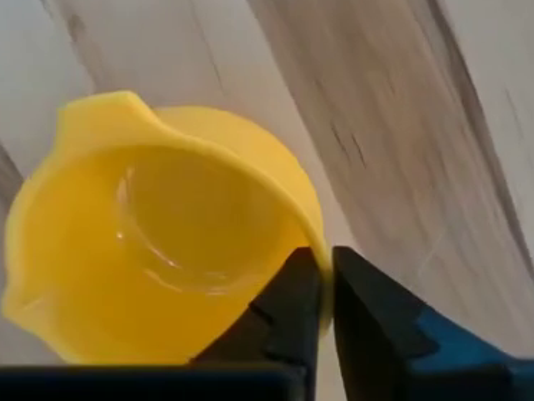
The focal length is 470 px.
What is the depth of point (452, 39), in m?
0.12
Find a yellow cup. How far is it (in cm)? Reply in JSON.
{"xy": [164, 213], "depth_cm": 13.7}
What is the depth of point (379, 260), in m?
0.14
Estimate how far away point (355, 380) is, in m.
0.08
